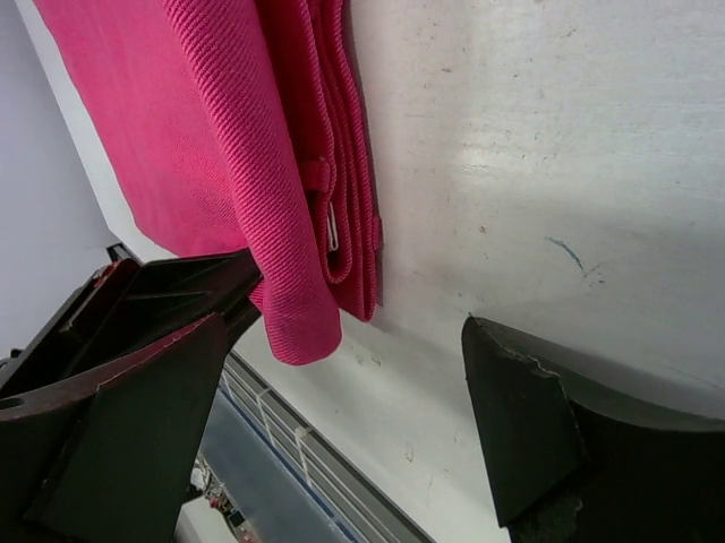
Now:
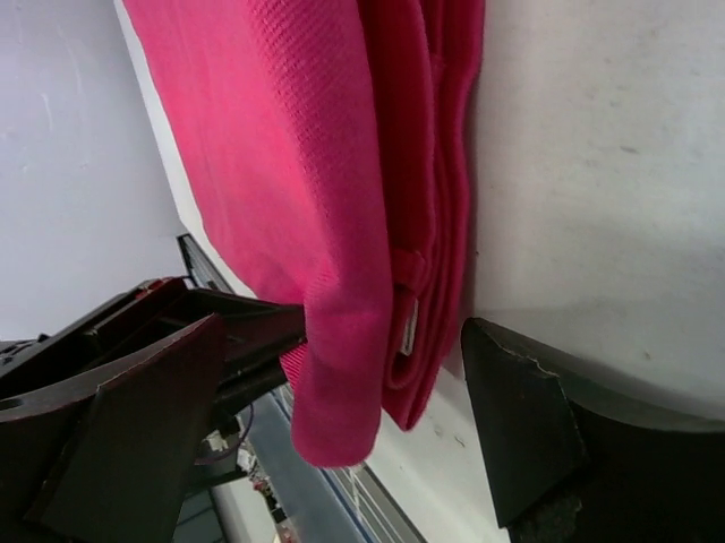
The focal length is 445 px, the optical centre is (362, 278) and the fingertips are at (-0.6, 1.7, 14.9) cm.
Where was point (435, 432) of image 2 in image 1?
[357, 361]
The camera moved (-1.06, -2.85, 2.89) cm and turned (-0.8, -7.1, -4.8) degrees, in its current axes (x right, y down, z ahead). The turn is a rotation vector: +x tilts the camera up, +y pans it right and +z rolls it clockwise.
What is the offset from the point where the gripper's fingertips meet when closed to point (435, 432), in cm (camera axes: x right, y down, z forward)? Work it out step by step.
Match in image 1: (357, 361)
Lens distortion: small
Without the rotation = (357, 361) rotated by (0.8, 7.1, 4.8) degrees = (406, 357)
Disparity in y = 357 − 432 = -75 px
Pixels from centre = 357 − 278 = 79 px
Depth = (focal length × move down − pixels from centre × move ahead) ÷ disparity = (445 × (-2.85) − 79 × 2.89) ÷ (-75) = (-1268.25 − 228.31) ÷ (-75) = -1496.56 ÷ (-75) = 20.0 cm
Right of the camera = (x − centre x) × depth ÷ focal length = (435 − 362) × 20.0 ÷ 445 = 3.3 cm
Down from the camera = (y − centre y) × depth ÷ focal length = (432 − 278) × 20.0 ÷ 445 = 6.9 cm
From the fingertips = (right, down, depth) − fingertips = (3.3, 6.9, 20.0) − (-0.6, 1.7, 14.9) = (3.9, 5.2, 5.1) cm
Between the fingers? no
